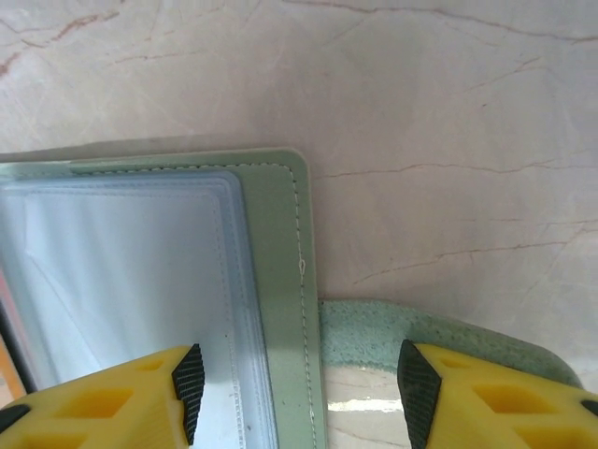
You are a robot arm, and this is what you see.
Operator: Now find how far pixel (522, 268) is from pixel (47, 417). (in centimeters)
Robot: 10.2
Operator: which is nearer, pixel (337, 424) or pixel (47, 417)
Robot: pixel (47, 417)
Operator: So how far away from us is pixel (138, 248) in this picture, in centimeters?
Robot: 9.8
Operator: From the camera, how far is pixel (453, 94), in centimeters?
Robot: 7.7
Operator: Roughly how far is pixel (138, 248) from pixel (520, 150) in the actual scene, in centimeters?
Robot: 9.6
